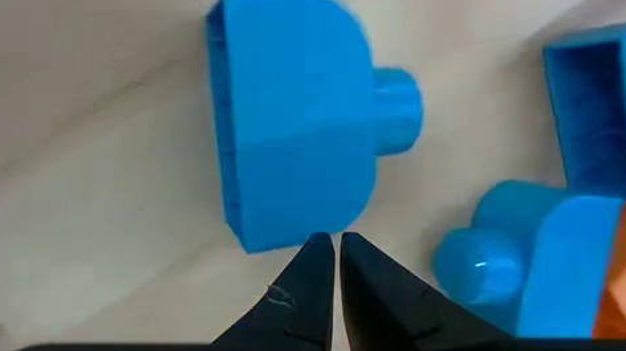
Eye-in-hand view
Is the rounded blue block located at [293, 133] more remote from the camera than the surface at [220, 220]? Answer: No
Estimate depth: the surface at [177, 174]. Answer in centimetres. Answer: 13.0 cm
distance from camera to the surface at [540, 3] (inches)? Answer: 6.6 in
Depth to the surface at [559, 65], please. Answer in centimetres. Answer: 17.0 cm
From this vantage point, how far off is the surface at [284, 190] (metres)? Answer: 0.109 m
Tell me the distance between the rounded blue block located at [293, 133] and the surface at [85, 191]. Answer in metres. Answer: 0.064 m
